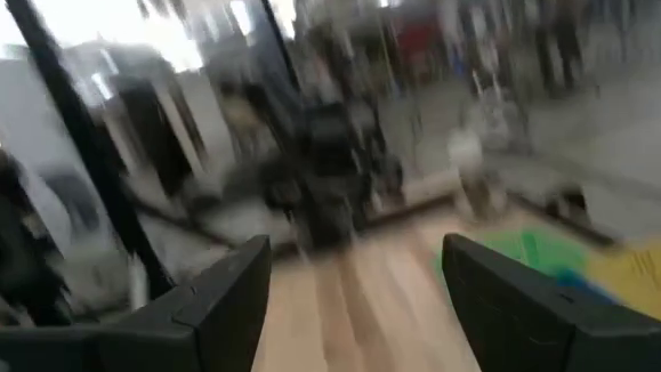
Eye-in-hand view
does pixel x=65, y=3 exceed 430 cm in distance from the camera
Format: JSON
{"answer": false}
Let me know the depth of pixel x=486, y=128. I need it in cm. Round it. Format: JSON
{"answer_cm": 349}
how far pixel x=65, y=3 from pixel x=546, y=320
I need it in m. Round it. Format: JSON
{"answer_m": 4.17}
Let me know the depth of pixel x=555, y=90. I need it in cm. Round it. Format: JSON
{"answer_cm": 359}
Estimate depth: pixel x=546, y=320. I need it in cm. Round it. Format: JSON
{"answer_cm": 6}
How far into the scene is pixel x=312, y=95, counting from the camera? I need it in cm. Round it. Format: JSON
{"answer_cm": 52}
